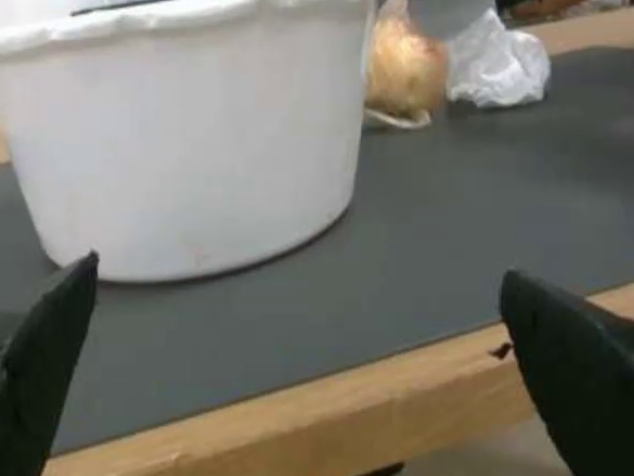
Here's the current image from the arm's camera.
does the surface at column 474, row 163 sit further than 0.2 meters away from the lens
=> Yes
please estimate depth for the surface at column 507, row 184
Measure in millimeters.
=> Approx. 324 millimeters
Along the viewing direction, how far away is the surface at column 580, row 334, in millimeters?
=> Approx. 103 millimeters
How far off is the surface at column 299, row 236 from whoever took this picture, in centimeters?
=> Approx. 26.2 centimeters
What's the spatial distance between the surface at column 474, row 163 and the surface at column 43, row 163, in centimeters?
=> Approx. 26.0 centimeters
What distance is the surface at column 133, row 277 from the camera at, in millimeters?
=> Approx. 239 millimeters
